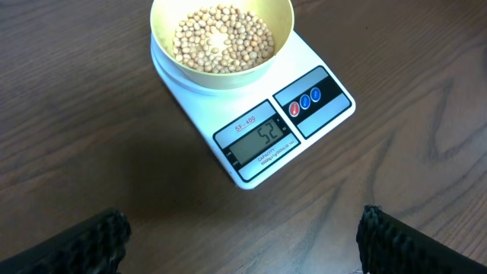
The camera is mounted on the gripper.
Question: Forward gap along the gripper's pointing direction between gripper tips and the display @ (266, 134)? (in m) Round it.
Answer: 0.15 m

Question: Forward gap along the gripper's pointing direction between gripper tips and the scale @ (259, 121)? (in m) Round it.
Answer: 0.15 m

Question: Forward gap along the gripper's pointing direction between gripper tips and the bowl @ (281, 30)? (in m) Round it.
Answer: 0.17 m

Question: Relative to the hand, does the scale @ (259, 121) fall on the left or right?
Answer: right

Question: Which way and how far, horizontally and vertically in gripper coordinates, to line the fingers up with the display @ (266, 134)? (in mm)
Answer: right 21 mm, down 31 mm

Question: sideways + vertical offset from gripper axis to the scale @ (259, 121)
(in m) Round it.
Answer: right 0.01 m, down 0.02 m

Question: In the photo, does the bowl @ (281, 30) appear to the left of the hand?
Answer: nope

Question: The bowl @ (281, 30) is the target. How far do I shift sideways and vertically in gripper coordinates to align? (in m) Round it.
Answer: right 0.03 m, up 0.06 m

